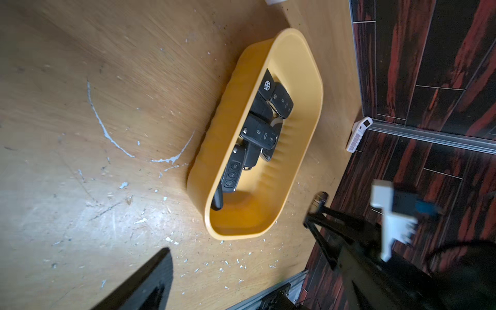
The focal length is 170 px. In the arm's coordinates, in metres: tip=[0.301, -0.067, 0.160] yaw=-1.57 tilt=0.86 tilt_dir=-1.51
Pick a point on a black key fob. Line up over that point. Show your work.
Black key fob: at (266, 89)
Spot straight below the gripper: (146, 166)
Gap right in the picture ~ 0.169 m
Gap up in the picture ~ 0.064 m
Picture right, in the arm's axes = (cos(yaw), sin(yaw)) = (cos(-1.57), sin(-1.57)) = (0.001, -1.000)
Picture up, in the arm's axes = (-sin(yaw), cos(yaw)) = (1.000, 0.001)
Move = gap right * picture right + gap up * picture up = 0.169 * (0.001, -1.000) + 0.064 * (1.000, 0.001) = (0.064, -0.169) m
New position = tip + move = (0.301, -0.067) + (0.064, -0.169) = (0.365, -0.236) m
Distance to move = sqrt(0.064**2 + (-0.169)**2) = 0.181 m
Lined up before the move (within 0.02 m)? 0.181 >= 0.02, so no
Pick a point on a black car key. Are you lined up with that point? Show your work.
Black car key: at (231, 176)
Spot straight below the gripper: (146, 166)
Gap right in the picture ~ 0.096 m
Gap up in the picture ~ -0.044 m
Picture right, in the arm's axes = (cos(yaw), sin(yaw)) = (cos(-1.57), sin(-1.57)) = (0.001, -1.000)
Picture up, in the arm's axes = (-sin(yaw), cos(yaw)) = (1.000, 0.001)
Move = gap right * picture right + gap up * picture up = 0.096 * (0.001, -1.000) + (-0.044) * (1.000, 0.001) = (-0.044, -0.096) m
New position = tip + move = (0.301, -0.067) + (-0.044, -0.096) = (0.257, -0.163) m
Distance to move = sqrt((-0.044)**2 + (-0.096)**2) = 0.106 m
Lined up (within 0.02 m)? 0.106 >= 0.02, so no
